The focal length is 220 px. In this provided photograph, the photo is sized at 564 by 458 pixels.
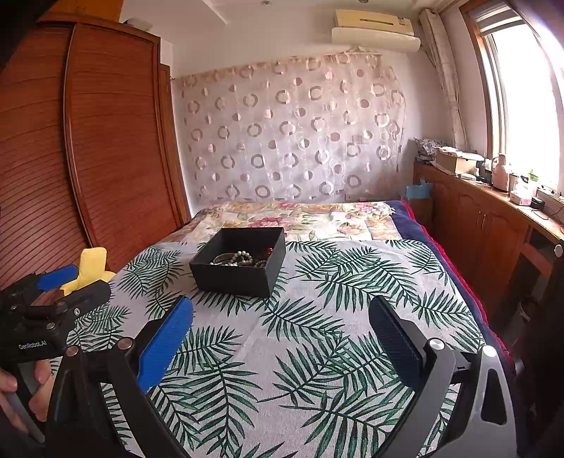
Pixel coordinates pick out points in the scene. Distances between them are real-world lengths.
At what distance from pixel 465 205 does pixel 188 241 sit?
1.773m

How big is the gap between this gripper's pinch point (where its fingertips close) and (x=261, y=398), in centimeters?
13.5

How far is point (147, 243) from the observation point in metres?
1.106

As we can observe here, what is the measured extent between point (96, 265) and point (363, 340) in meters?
0.776

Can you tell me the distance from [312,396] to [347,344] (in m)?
0.078

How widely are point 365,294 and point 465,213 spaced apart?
1.420 m

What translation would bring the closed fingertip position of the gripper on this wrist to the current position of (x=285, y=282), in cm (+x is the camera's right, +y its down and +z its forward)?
(0.6, 3.5, 21.3)

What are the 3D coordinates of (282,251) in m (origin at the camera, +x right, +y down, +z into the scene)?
(0.002, 0.023, 0.384)

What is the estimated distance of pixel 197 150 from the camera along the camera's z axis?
2100 mm

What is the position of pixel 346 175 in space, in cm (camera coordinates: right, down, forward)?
(65.2, -62.0, 202.8)

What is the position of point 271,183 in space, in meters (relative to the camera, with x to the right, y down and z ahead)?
(-0.092, -0.553, 2.179)

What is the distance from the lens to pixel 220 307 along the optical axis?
0.997 ft

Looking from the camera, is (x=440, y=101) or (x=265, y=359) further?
(x=440, y=101)

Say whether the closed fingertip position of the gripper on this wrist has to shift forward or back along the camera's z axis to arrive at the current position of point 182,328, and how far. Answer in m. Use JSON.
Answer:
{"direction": "back", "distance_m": 0.035}

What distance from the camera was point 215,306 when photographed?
1.006 feet

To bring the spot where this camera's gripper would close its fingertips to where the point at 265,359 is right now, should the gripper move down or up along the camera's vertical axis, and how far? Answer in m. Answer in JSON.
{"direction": "down", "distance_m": 0.103}

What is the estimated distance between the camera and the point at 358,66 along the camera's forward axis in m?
1.493

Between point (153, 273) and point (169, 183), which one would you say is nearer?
point (153, 273)

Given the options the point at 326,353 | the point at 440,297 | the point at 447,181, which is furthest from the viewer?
the point at 447,181

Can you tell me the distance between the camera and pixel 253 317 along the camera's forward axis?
0.281 metres

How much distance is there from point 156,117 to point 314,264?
136.6cm

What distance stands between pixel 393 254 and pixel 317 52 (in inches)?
84.06

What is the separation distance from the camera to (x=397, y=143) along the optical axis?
1765 millimetres

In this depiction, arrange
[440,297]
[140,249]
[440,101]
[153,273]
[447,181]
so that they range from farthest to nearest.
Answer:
[440,101]
[447,181]
[140,249]
[153,273]
[440,297]

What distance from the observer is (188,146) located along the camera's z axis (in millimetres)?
2086

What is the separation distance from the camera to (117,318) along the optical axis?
0.278 metres

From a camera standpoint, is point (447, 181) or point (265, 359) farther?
point (447, 181)
